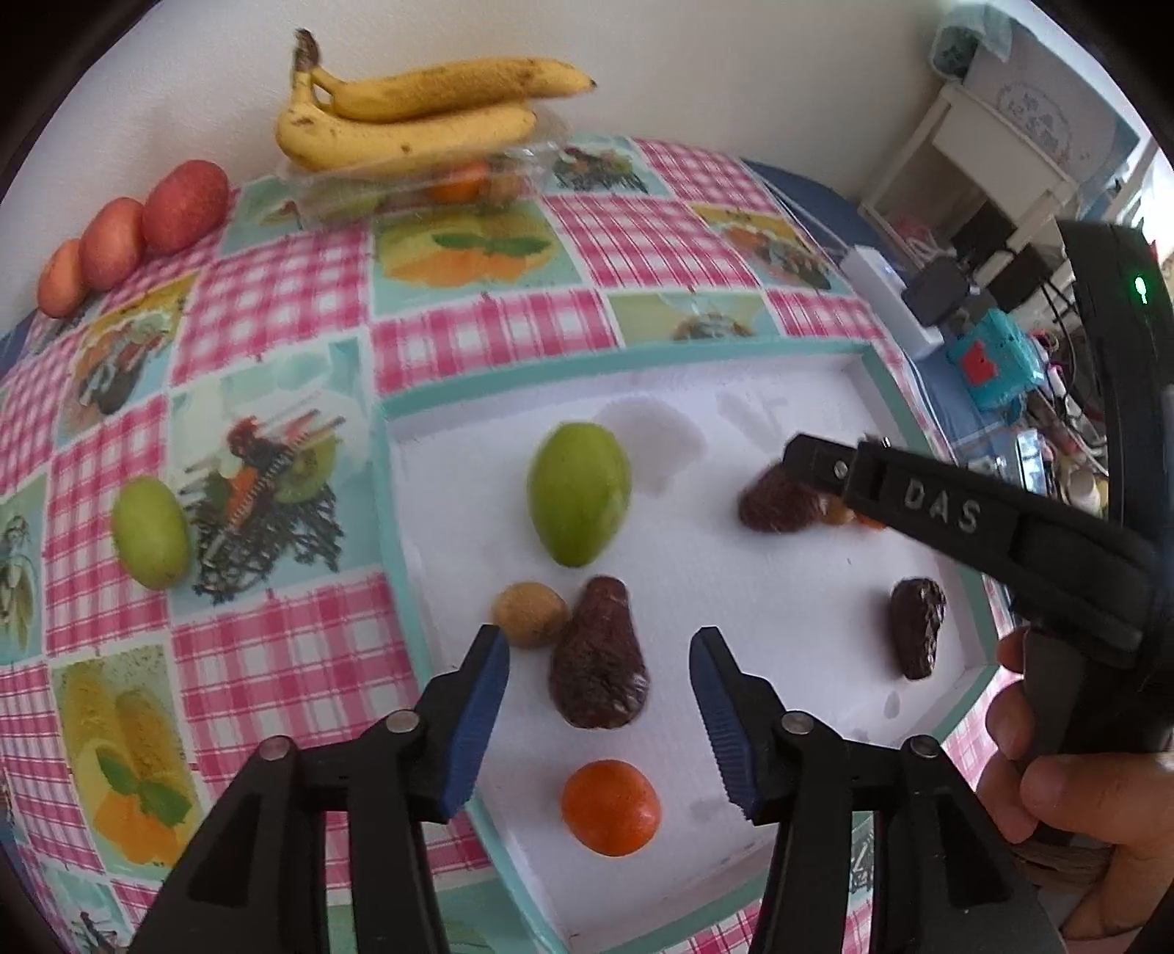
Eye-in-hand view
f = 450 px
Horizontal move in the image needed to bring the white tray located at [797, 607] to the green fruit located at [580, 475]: left.
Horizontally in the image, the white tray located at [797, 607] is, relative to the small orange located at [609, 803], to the right.
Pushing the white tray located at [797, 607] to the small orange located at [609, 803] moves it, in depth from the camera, closer
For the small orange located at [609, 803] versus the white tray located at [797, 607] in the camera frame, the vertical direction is down.
